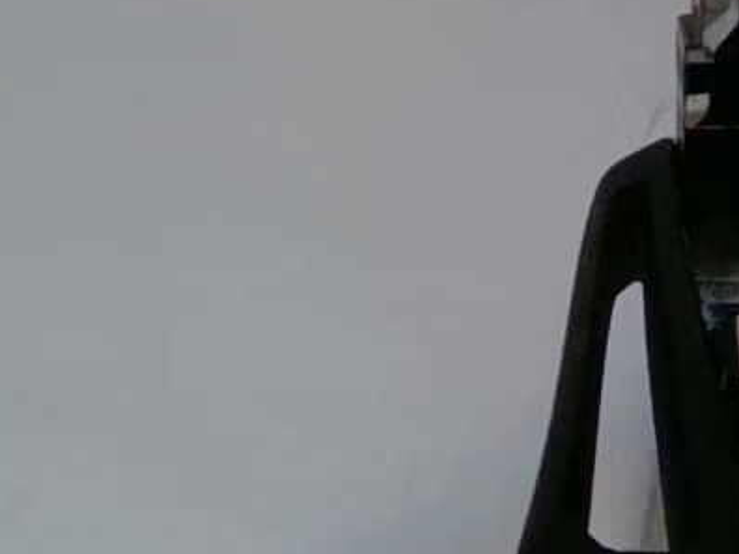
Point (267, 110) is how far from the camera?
approx. 445 millimeters
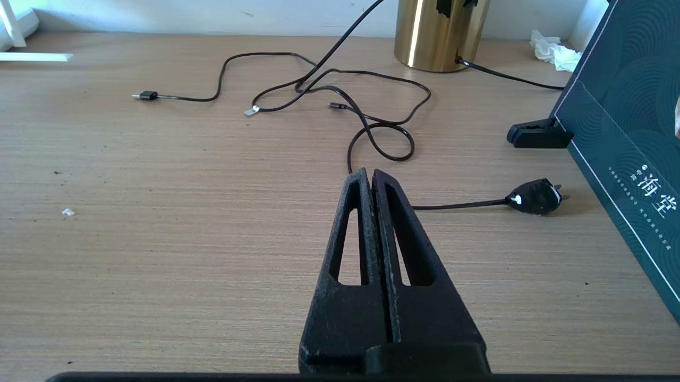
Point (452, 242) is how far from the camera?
approx. 297 millimeters
